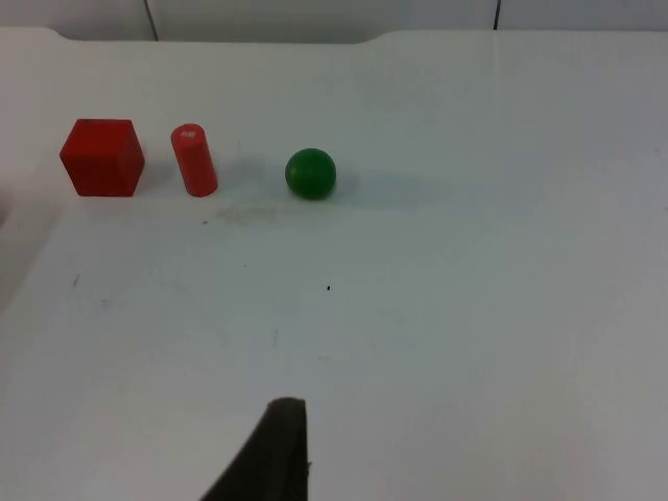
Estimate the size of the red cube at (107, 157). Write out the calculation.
True span ≈ 7.2 cm
Endpoints: (61, 157), (143, 157)
Span in the image = 143 - 61 = 82 px
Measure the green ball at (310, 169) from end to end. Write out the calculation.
True span ≈ 4.3 cm
Endpoints: (310, 148), (310, 198)
Span in the image = 198 - 148 = 50 px
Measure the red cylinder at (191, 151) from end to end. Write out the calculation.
True span ≈ 6.6 cm
Endpoints: (184, 124), (203, 196)
Span in the image = sqrt((203 - 184)^2 + (196 - 124)^2) = 74 px
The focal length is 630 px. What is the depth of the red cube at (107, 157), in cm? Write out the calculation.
Depth = focal length * true span / span in the image = 630 * 7.2 / 82 = 55.3 cm
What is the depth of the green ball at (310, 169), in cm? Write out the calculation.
Depth = focal length * true span / span in the image = 630 * 4.3 / 50 = 54.2 cm
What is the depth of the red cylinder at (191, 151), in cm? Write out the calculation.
Depth = focal length * true span / span in the image = 630 * 6.6 / 74 = 56.2 cm
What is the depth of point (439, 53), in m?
0.704
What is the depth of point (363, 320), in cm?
47.6
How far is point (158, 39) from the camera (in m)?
0.777
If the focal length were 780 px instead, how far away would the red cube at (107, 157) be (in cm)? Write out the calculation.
Depth = focal length * true span / span in the image = 780 * 7.2 / 82 = 68.5 cm
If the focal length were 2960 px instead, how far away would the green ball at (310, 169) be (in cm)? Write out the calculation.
Depth = focal length * true span / span in the image = 2960 * 4.3 / 50 = 254.6 cm
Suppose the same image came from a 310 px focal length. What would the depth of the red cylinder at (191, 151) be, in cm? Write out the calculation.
Depth = focal length * true span / span in the image = 310 * 6.6 / 74 = 27.6 cm
